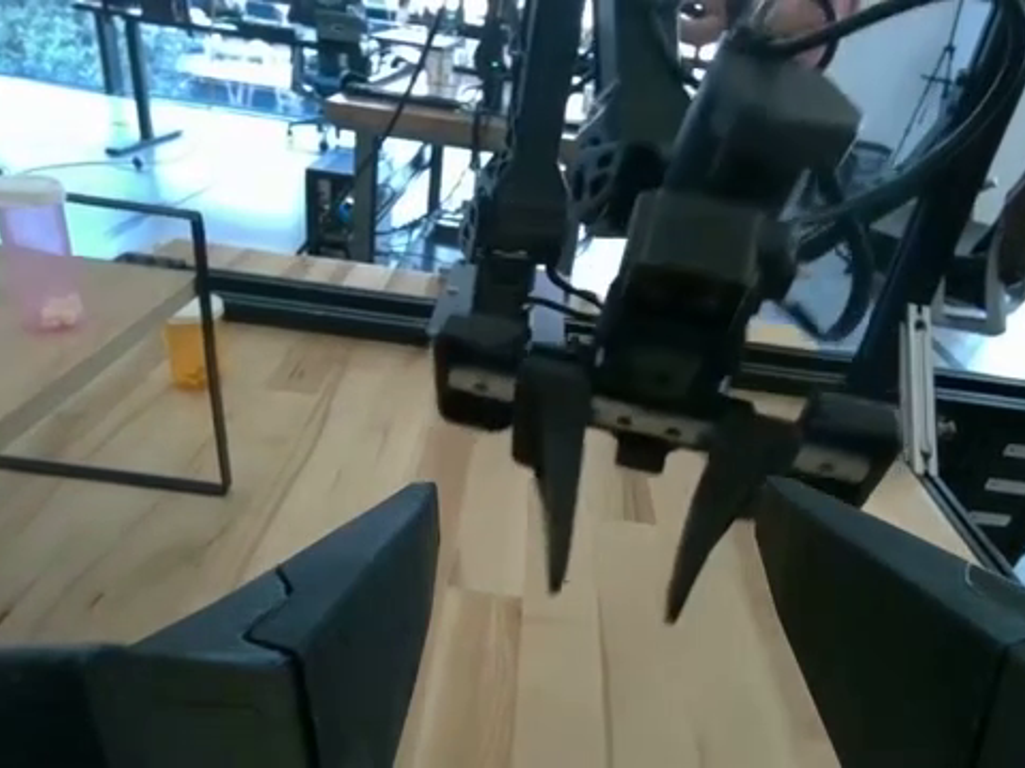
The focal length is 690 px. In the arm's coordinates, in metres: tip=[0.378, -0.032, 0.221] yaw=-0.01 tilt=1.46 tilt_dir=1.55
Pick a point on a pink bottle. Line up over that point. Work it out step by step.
Pink bottle: pixel (26, 199)
Where the gripper would land: below the image
Gap right in the image ≈ -0.207 m
Gap up in the image ≈ 0.179 m
Image right, in the arm's axes = (cos(yaw), sin(yaw)) = (cos(-0.01), sin(-0.01)) = (1.000, -0.010)
Image up, in the arm's axes = (-sin(yaw), cos(yaw)) = (0.010, 1.000)
Move = gap right · image right + gap up · image up = -0.207 · (1.000, -0.010) + 0.179 · (0.010, 1.000) = (-0.205, 0.181) m
Goal = tip + move = (0.378, -0.032) + (-0.205, 0.181) = (0.173, 0.149) m
Length of the move = √((-0.205)² + 0.181²) = 0.273 m
Already lined up (within 0.02 m)? 0.273 ≥ 0.02, so no
